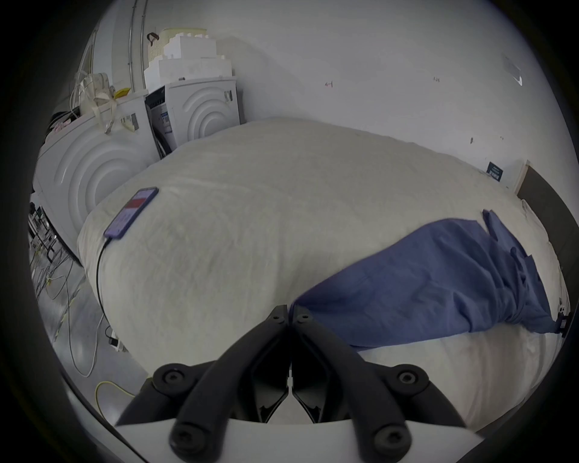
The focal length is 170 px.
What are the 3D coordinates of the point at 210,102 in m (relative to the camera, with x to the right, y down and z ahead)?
(-0.444, -0.727, 0.712)

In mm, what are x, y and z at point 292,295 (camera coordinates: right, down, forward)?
(2, 65, 168)

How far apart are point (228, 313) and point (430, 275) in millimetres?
246

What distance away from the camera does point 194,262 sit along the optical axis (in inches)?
7.66

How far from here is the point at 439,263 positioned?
175 millimetres

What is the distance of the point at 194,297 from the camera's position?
16.3 cm

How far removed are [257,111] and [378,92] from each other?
831 millimetres

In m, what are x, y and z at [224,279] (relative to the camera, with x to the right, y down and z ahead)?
(-0.075, 0.054, 0.180)

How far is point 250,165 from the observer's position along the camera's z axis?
1.241ft

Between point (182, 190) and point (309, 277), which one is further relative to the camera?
point (182, 190)

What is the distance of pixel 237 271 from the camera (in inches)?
7.38

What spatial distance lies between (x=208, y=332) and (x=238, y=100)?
1425mm

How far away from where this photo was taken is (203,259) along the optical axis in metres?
0.20

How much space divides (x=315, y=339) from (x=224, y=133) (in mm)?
810

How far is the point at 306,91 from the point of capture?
832 mm

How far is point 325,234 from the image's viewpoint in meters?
0.23

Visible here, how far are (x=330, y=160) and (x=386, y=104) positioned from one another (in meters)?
0.79

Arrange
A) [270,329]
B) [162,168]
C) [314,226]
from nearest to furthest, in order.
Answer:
[270,329]
[314,226]
[162,168]

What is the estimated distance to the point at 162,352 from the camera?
11.5 centimetres

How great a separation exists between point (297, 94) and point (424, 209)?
3.458 ft

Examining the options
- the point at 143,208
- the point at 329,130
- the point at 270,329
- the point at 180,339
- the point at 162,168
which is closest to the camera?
the point at 270,329

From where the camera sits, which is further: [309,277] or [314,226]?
[314,226]

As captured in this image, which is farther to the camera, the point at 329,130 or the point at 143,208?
the point at 329,130
